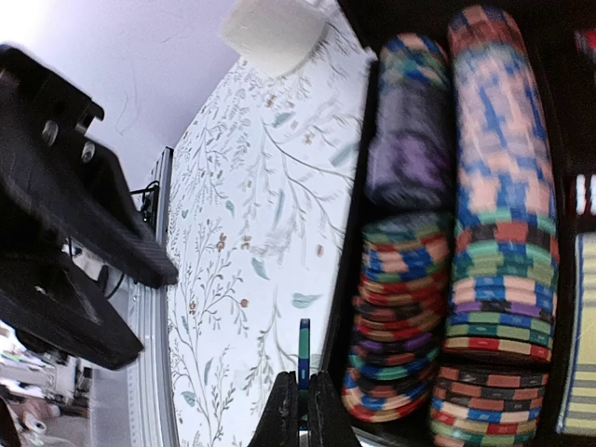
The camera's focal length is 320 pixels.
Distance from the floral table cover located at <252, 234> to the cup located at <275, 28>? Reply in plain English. I get 204 mm.
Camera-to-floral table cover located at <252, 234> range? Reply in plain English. 269 mm, roughly.
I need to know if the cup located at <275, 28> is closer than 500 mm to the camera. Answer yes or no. yes
